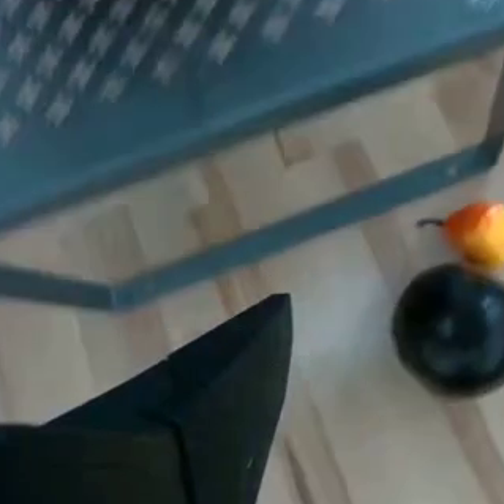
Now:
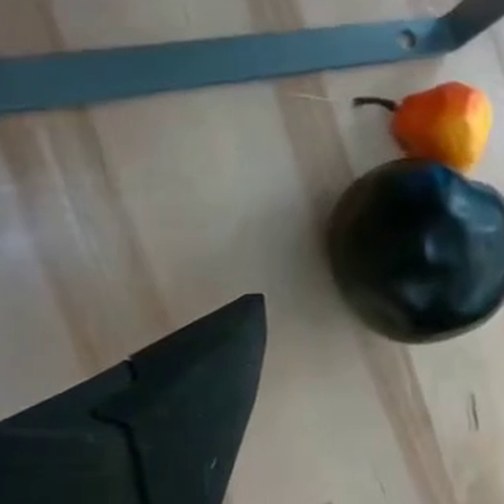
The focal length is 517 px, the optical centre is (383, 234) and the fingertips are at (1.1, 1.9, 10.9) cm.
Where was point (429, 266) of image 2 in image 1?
[449, 343]
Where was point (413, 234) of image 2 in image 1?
[433, 322]
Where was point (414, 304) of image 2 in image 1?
[443, 372]
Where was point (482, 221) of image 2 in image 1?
[487, 304]
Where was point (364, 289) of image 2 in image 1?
[411, 367]
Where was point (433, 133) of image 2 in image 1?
[463, 243]
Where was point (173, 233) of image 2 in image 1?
[314, 346]
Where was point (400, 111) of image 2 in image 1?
[447, 226]
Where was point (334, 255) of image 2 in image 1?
[398, 345]
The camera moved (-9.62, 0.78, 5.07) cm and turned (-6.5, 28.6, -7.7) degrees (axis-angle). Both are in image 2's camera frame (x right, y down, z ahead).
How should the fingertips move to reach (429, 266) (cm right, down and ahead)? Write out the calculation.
Same point in image 1: (449, 343)
Lens distortion: small
Without the rotation = (449, 343) rotated by (6.5, -28.6, 7.7) degrees = (170, 277)
Shift in x = 170 − 429 = -259 px
Pixels from centre = 170 − 383 = -213 px
Depth = (focal length × move right − pixels from centre × move ahead) ÷ shift = (517 × (-9.62) − (-213) × 5.07) ÷ (-259) = (-4973.54 − (-1079.91)) ÷ (-259) = -3893.63 ÷ (-259) = 15.0 cm
Right of the camera = (x − centre x) × depth ÷ focal length = (429 − 383) × 15.0 ÷ 517 = 1.3 cm
Down from the camera = (y − centre y) × depth ÷ focal length = (266 − 234) × 15.0 ÷ 517 = 0.9 cm
From the fingertips = (right, down, depth) − fingertips = (1.3, 0.9, 15.0) − (1.1, 1.9, 10.9) = (0.2, -1.0, 4.1) cm
If I closed now, would that point be between the fingertips? no
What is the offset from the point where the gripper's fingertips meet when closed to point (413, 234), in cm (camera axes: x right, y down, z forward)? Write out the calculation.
Same point in image 1: (433, 322)
Lens distortion: small
Without the rotation = (433, 322) rotated by (6.5, -28.6, 7.7) degrees = (155, 254)
Shift in x = 155 − 413 = -258 px
Pixels from centre = 155 − 383 = -228 px
Depth = (focal length × move right − pixels from centre × move ahead) ÷ shift = (517 × (-9.62) − (-228) × 5.07) ÷ (-258) = (-4973.54 − (-1155.96)) ÷ (-258) = -3817.58 ÷ (-258) = 14.8 cm
Right of the camera = (x − centre x) × depth ÷ focal length = (413 − 383) × 14.8 ÷ 517 = 0.9 cm
Down from the camera = (y − centre y) × depth ÷ focal length = (234 − 234) × 14.8 ÷ 517 = 0.0 cm
From the fingertips = (right, down, depth) − fingertips = (0.9, 0.0, 14.8) − (1.1, 1.9, 10.9) = (-0.2, -1.9, 3.9) cm
If I closed now, would that point be between the fingertips? no
